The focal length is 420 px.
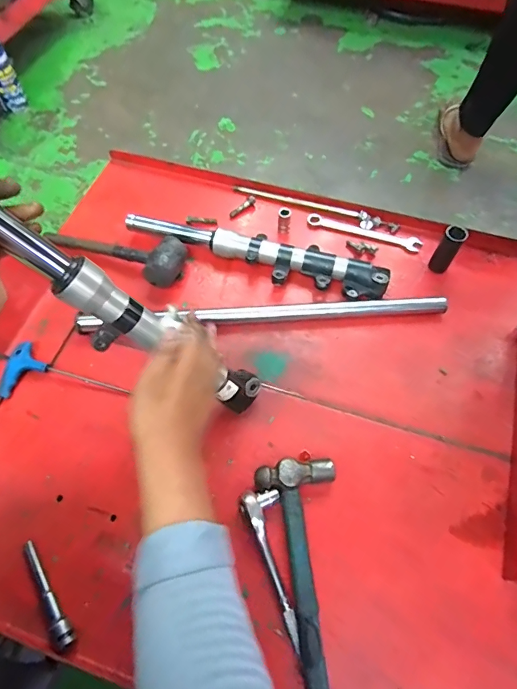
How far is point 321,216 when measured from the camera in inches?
29.18

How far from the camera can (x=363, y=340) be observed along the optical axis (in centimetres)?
63.1

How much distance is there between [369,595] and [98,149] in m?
1.13

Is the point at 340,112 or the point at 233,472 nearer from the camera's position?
the point at 233,472

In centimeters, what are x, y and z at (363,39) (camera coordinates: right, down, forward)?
(32.8, -95.3, 131.7)

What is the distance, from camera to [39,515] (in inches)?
20.43

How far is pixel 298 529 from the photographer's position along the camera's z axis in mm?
485

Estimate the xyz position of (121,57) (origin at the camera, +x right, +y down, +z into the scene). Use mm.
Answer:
(-415, -869, 1280)

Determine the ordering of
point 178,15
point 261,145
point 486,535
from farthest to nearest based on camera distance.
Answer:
point 178,15 → point 261,145 → point 486,535

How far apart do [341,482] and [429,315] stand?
293mm

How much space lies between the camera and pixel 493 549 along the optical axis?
49.9 centimetres

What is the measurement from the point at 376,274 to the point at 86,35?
4.366 feet

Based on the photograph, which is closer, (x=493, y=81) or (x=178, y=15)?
(x=493, y=81)

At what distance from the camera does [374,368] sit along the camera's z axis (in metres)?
0.61

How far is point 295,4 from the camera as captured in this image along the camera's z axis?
56.10 inches

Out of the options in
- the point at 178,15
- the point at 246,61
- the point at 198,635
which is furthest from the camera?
the point at 178,15

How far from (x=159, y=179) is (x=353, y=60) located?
2.844ft

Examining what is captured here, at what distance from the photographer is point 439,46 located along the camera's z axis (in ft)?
4.25

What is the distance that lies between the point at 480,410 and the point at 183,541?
444 mm

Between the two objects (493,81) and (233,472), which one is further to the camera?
(493,81)

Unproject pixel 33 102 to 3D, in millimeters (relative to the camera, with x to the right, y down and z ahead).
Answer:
(-643, -692, 1209)

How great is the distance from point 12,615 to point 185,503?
284 millimetres

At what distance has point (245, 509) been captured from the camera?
1.629 ft
